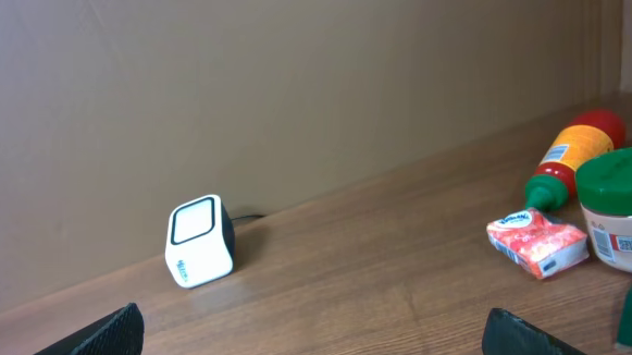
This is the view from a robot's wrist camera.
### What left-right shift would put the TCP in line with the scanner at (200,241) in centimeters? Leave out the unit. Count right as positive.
-16.3

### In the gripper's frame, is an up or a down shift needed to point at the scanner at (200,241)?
down

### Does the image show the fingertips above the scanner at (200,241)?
no

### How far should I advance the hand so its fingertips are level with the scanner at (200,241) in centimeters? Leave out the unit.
35.7

